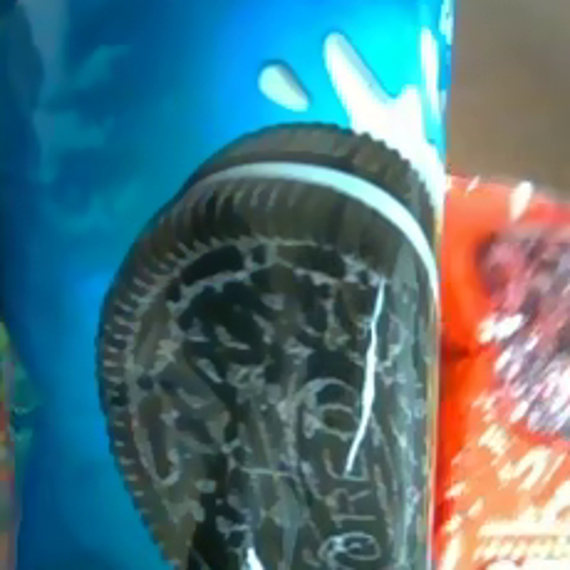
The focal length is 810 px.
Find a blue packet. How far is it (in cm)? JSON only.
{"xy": [221, 58], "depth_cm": 6.0}
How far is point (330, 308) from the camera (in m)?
0.062
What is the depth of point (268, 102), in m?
0.061
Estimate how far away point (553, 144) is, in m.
0.327
